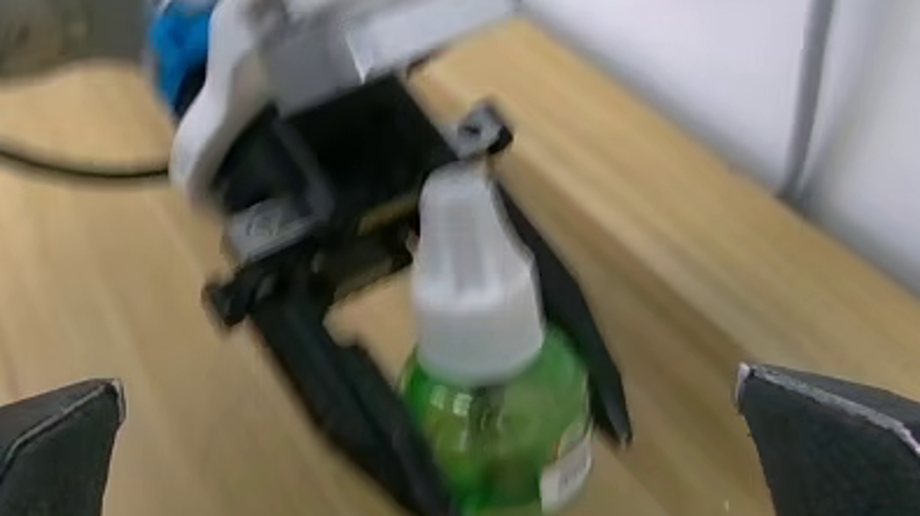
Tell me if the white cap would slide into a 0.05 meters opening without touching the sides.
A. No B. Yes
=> B. Yes
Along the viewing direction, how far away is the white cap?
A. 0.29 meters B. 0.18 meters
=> B. 0.18 meters
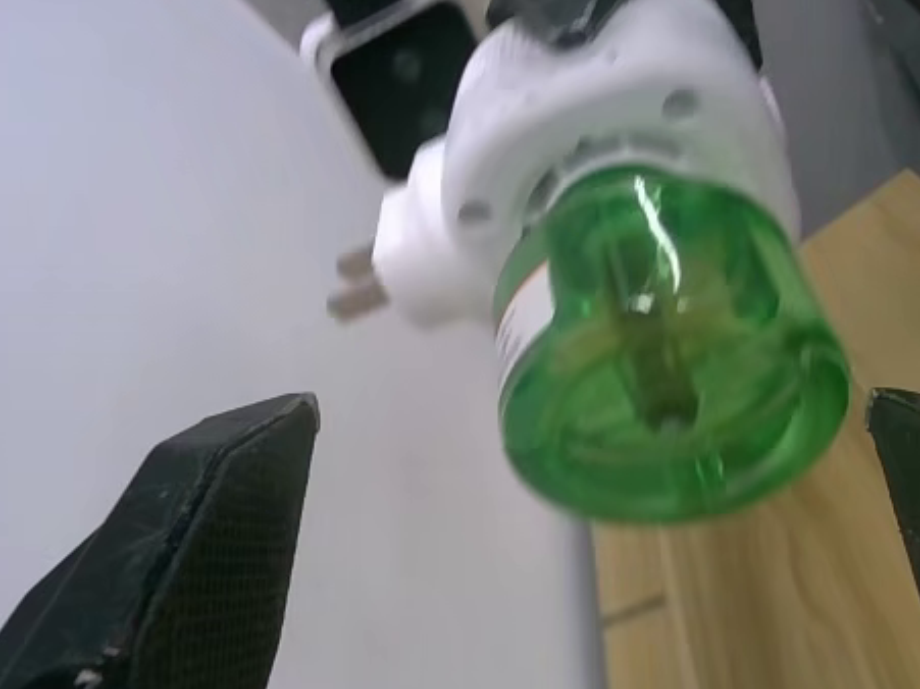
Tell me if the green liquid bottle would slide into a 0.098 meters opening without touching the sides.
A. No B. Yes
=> B. Yes
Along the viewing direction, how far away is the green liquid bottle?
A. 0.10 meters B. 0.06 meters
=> A. 0.10 meters
